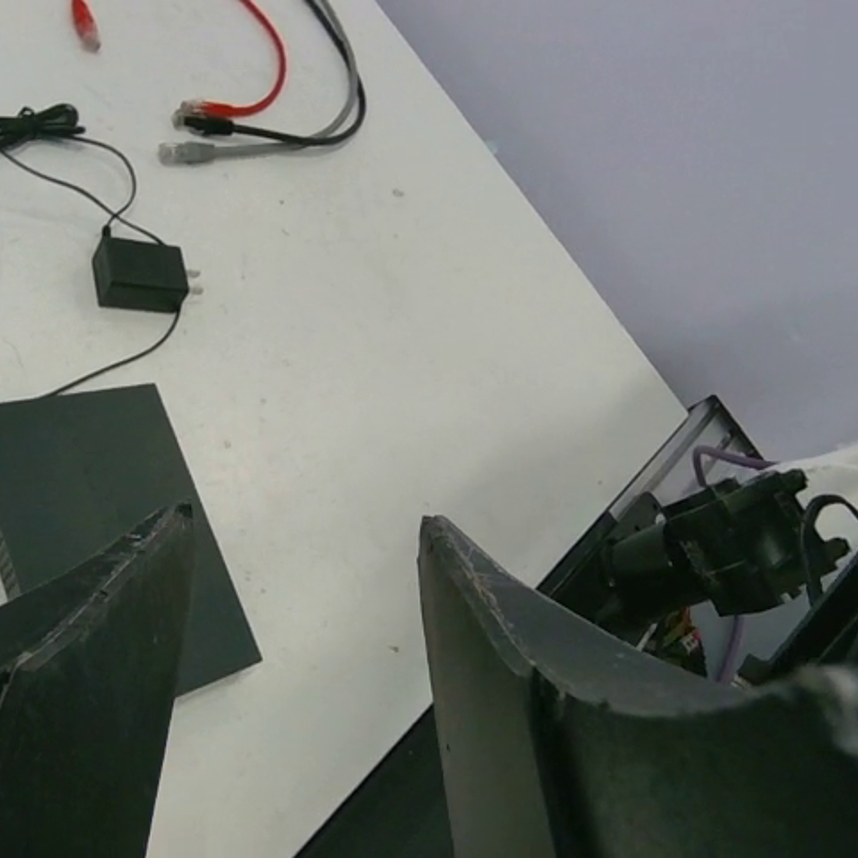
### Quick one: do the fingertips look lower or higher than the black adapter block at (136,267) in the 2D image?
The fingertips are lower in the 2D image.

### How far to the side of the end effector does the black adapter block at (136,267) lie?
To be in line with the black adapter block at (136,267), the fingertips should slide 110 millimetres to the left.

